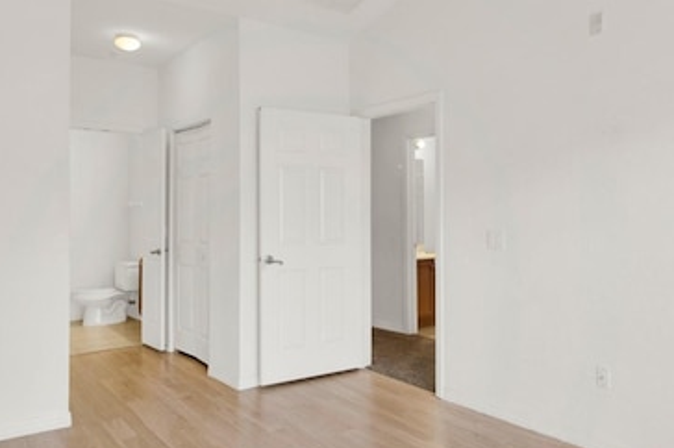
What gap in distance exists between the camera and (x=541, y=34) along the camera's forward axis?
338 centimetres

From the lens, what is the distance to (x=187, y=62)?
5.08m

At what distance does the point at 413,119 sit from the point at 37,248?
3.86 metres

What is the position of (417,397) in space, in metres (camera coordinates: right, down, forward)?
(0.57, 1.21, 4.08)

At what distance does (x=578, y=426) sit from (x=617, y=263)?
94cm

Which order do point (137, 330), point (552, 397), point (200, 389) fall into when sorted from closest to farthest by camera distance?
point (552, 397) → point (200, 389) → point (137, 330)

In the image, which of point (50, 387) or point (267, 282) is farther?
point (267, 282)

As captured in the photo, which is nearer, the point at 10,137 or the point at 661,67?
the point at 661,67

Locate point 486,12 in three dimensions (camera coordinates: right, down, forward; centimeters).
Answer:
(97, -137, 372)

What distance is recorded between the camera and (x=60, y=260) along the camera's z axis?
3.62 metres

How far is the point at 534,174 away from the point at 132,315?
536cm

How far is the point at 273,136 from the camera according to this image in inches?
170

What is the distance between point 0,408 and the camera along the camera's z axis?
3.45 meters

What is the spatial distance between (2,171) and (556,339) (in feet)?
10.8

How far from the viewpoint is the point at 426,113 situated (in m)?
6.07

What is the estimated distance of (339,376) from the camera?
15.1 feet

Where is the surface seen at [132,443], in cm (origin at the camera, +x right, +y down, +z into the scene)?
(-113, 122, 334)

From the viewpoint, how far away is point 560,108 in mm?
3277

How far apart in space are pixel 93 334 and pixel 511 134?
191 inches

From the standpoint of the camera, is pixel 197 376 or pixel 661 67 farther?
pixel 197 376

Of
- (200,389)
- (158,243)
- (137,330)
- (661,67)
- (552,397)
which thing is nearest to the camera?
(661,67)

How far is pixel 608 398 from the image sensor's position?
10.0 ft

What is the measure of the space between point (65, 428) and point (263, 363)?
4.32 feet
